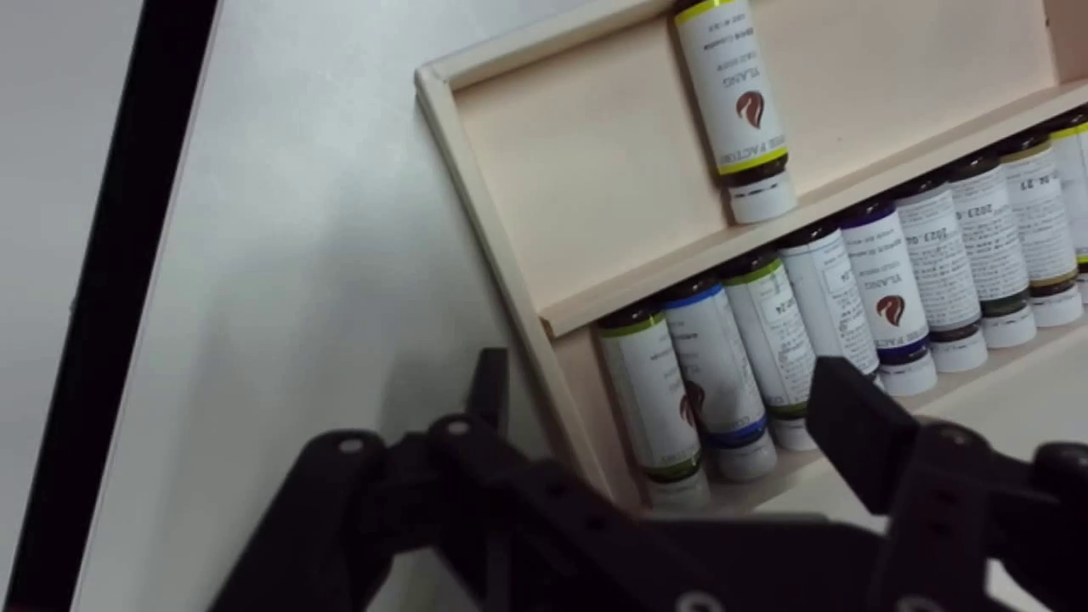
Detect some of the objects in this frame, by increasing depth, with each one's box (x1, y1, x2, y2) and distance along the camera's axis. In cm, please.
small labeled bottle: [674, 0, 796, 224], 21.3 cm
small labeled bottle: [661, 275, 777, 482], 21.9 cm
small labeled bottle: [720, 251, 817, 450], 22.1 cm
small labeled bottle: [598, 303, 710, 509], 22.1 cm
wooden box: [416, 0, 1088, 511], 22.3 cm
small labeled bottle: [778, 219, 881, 386], 22.9 cm
small labeled bottle: [839, 196, 938, 396], 23.0 cm
small labeled bottle: [894, 173, 988, 372], 23.5 cm
small labeled bottle: [949, 151, 1036, 348], 24.2 cm
small labeled bottle: [994, 129, 1083, 327], 24.3 cm

